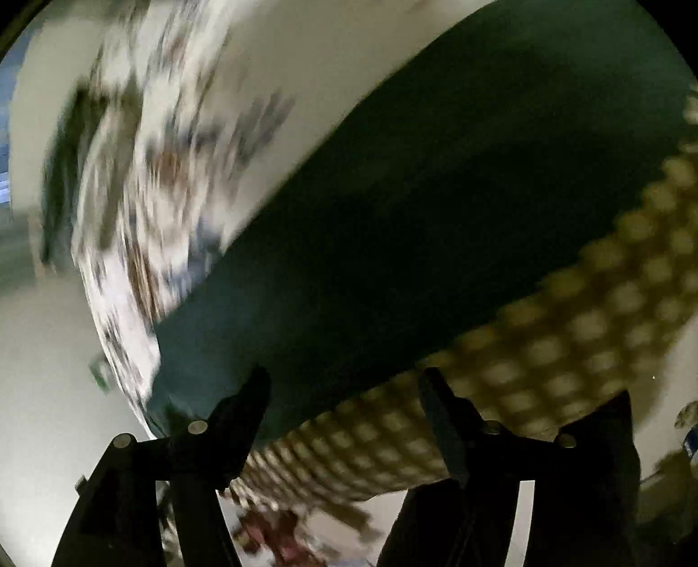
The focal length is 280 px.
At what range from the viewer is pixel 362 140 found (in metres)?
0.104

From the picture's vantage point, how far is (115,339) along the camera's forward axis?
275mm

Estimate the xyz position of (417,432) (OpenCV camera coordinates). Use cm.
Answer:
(3.4, 7.3, 11.8)

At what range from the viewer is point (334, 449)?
14.5 centimetres

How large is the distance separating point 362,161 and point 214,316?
0.132 meters

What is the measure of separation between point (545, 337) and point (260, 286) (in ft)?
0.451

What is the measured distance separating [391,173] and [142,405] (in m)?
0.438

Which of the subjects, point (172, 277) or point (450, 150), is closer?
point (450, 150)

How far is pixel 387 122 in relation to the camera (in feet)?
0.321

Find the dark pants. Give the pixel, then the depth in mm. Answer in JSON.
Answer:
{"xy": [414, 219], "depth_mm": 103}

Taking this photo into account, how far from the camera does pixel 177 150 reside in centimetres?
15.3

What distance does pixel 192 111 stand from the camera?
0.141 meters

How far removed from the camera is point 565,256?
0.264 feet

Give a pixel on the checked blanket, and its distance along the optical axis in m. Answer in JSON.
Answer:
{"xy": [549, 336], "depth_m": 0.084}

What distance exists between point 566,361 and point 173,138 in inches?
10.45

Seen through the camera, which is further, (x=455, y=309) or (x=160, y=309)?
(x=160, y=309)

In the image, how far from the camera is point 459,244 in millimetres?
98

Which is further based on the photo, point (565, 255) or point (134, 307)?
point (134, 307)

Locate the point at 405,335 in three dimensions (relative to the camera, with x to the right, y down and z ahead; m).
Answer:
(0.024, 0.022, 0.115)

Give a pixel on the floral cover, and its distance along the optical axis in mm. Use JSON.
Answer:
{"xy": [165, 173], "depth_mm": 163}
